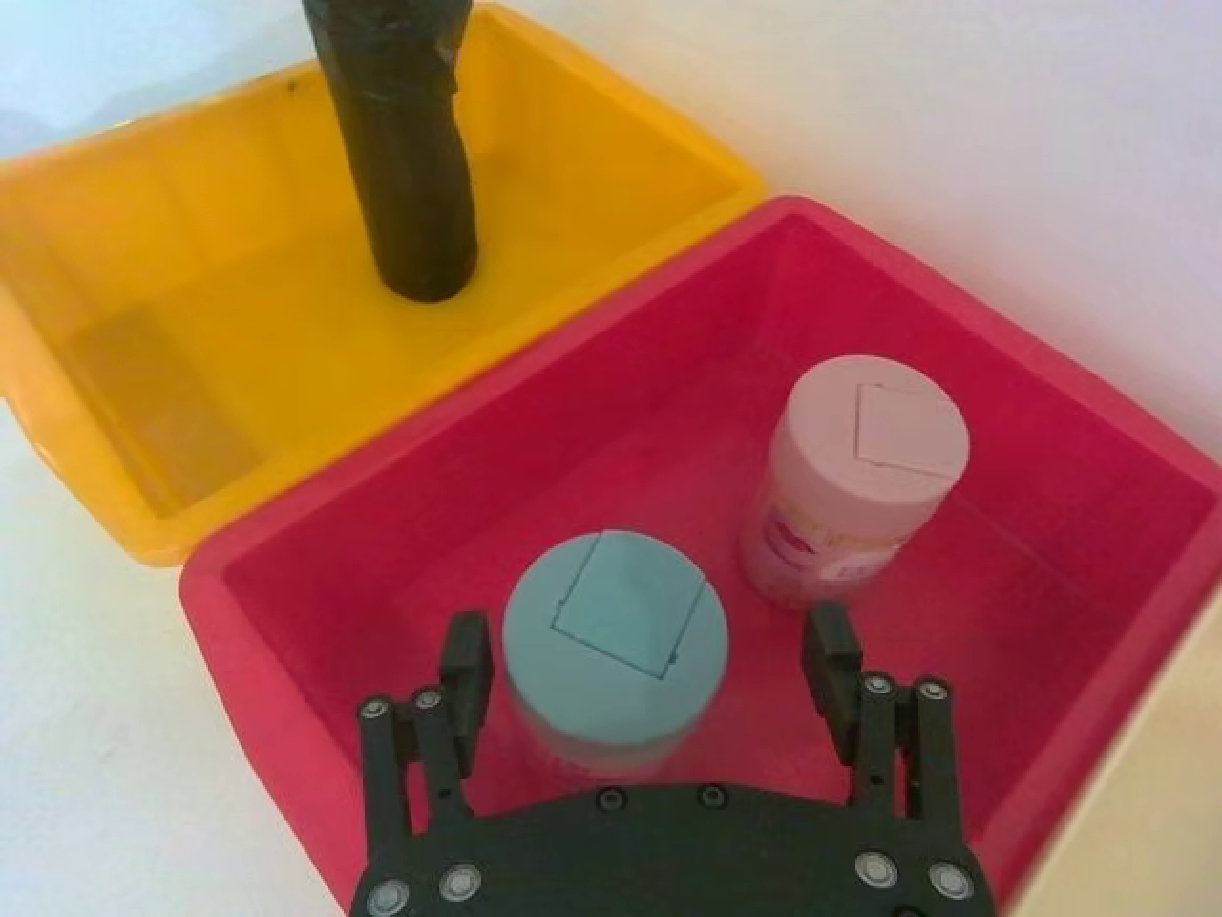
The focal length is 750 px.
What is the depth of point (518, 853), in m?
0.106
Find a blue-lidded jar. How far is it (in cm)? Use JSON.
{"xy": [615, 642], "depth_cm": 16.6}
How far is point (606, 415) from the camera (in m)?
0.284
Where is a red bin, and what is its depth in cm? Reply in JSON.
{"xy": [1070, 478], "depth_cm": 25.3}
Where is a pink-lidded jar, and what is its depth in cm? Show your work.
Pixel: (856, 478)
Edge pixels: (769, 457), (934, 512)
Size in the image = √((934 − 769)² + (512 − 457)²) = 174 px
Real size ≈ 4.7 cm
Depth = focal length × real size / size in the image = 750 × 4.7 / 174 = 20.3 cm
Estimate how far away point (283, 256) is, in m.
0.350
